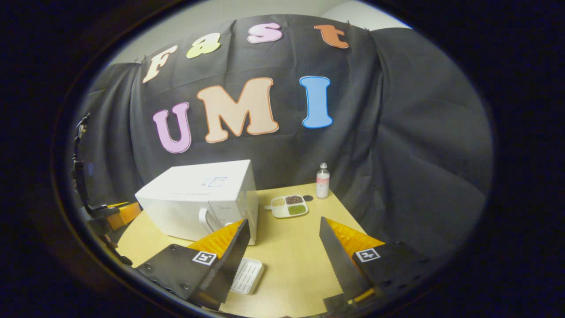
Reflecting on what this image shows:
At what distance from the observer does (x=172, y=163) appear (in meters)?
0.656

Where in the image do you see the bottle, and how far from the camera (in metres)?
(323, 180), 0.618 metres

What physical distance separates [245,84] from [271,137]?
32.0 centimetres

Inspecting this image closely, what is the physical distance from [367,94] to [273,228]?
2.982ft

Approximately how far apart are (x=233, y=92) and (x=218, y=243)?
0.664 metres

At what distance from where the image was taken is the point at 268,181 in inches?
30.02

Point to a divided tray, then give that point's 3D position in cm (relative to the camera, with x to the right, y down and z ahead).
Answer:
(289, 205), at (3.1, 21.7, 61.4)

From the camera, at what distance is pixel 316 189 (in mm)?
731

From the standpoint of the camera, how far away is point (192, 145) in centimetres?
62.9

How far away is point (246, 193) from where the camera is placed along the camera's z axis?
425mm

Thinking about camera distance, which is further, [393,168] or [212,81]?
[393,168]

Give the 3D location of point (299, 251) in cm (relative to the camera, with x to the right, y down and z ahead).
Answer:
(5.5, 32.3, 37.2)

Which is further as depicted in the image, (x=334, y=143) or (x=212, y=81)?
(x=334, y=143)

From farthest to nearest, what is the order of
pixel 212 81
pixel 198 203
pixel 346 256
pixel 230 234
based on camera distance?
pixel 212 81 > pixel 198 203 > pixel 230 234 > pixel 346 256

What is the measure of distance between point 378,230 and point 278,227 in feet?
2.743

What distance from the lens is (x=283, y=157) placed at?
0.721 m

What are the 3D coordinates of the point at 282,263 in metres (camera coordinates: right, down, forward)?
(-0.001, 0.347, 0.327)

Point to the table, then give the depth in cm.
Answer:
[300, 256], 35.1 cm

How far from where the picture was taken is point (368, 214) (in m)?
0.869

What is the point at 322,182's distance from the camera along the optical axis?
622mm

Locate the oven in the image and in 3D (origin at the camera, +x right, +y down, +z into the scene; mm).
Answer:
(198, 201), at (-215, 110, 305)

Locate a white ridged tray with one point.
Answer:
(248,275)
